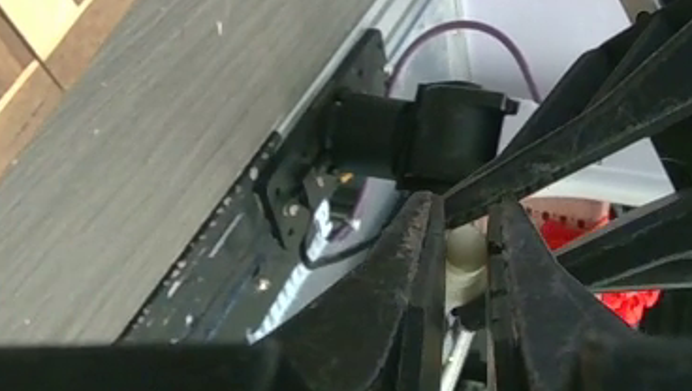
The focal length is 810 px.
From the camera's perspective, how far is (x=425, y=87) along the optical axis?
0.591 metres

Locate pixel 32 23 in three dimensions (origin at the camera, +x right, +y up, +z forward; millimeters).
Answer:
(-123, 70, 340)

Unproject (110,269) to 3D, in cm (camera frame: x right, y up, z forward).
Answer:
(-12.0, -3.7, 45.3)

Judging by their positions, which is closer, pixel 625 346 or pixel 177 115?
pixel 625 346

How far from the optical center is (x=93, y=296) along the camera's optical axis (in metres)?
0.445

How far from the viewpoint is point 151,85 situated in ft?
1.487

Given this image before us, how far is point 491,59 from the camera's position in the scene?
2.986 ft

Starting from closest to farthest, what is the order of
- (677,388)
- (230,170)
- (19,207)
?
(677,388), (19,207), (230,170)

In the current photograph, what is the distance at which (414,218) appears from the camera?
123 mm

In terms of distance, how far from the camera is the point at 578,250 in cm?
15.2

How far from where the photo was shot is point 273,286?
60.6cm

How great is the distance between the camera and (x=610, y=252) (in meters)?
0.150

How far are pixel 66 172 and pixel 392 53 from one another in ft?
1.259

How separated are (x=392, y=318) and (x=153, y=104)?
394 millimetres

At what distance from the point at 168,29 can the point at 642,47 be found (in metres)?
0.330

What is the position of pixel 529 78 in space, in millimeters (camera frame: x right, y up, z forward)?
(204, 129, 875)

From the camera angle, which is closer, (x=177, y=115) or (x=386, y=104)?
(x=177, y=115)

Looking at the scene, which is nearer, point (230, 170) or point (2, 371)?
point (2, 371)

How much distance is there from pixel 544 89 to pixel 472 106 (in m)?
0.387

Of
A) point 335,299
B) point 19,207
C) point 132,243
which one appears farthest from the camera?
point 132,243

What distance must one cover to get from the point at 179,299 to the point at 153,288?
26 millimetres

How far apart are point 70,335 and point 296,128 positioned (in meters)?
0.219

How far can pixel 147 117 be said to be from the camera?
0.457 meters
